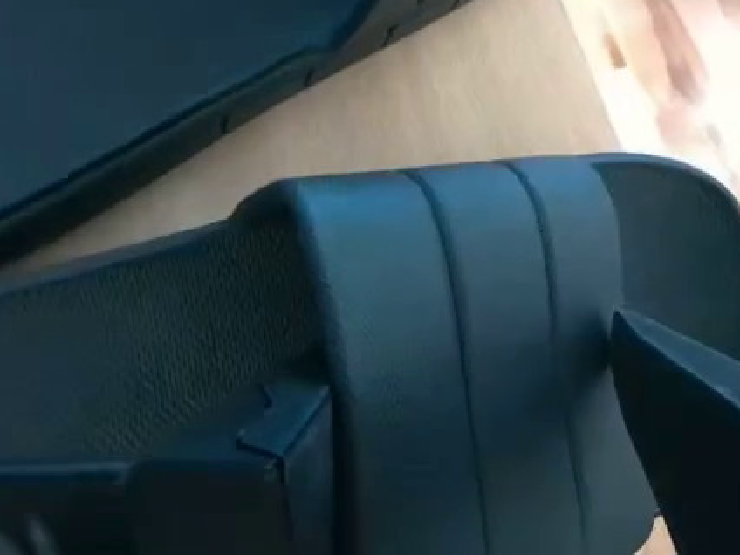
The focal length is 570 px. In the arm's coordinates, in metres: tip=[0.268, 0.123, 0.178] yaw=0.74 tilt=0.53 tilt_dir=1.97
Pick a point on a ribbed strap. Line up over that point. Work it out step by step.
Ribbed strap: pixel (477, 311)
Going straight down, the gripper lands at: (508, 334)
Gap right in the image ≈ -0.009 m
Gap up in the image ≈ 0.005 m
Image right, in the arm's axes = (cos(yaw), sin(yaw)) = (cos(0.74), sin(0.74)) = (0.738, 0.674)
Image up, in the arm's axes = (-sin(yaw), cos(yaw)) = (-0.674, 0.738)
Move = gap right * image right + gap up * image up = -0.009 * (0.738, 0.674) + 0.005 * (-0.674, 0.738) = (-0.010, -0.002) m
Goal = tip + move = (0.268, 0.123) + (-0.010, -0.002) = (0.258, 0.121) m
Length of the move = sqrt((-0.010)^2 + (-0.002)^2) = 0.010 m
Lined up to begin with (within 0.02 m)? 0.010 < 0.02, so yes
